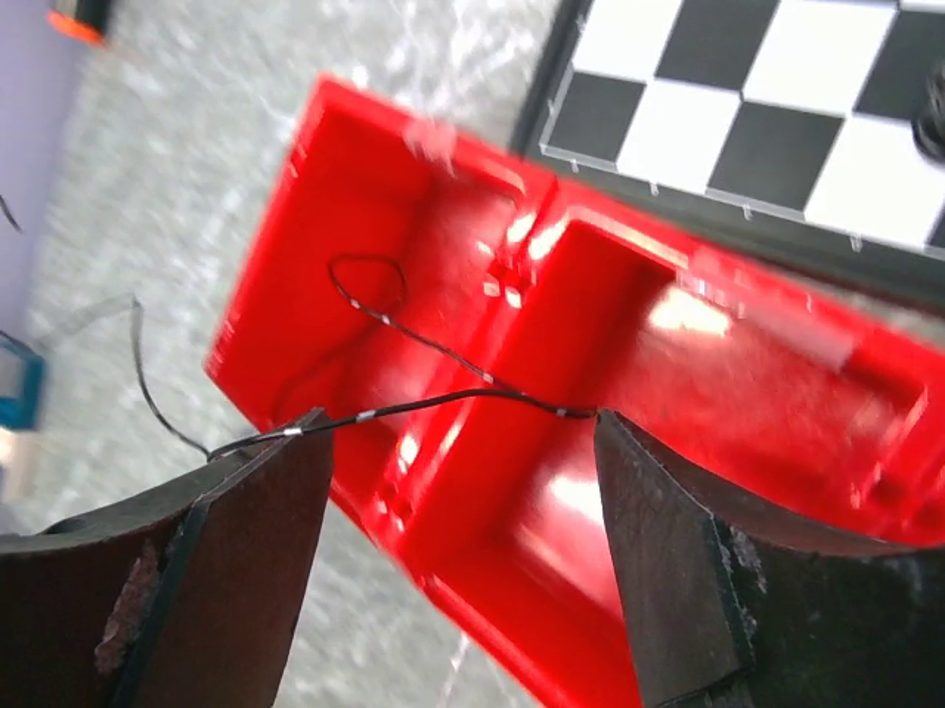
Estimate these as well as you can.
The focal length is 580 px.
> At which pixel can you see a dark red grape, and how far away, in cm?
not in this picture
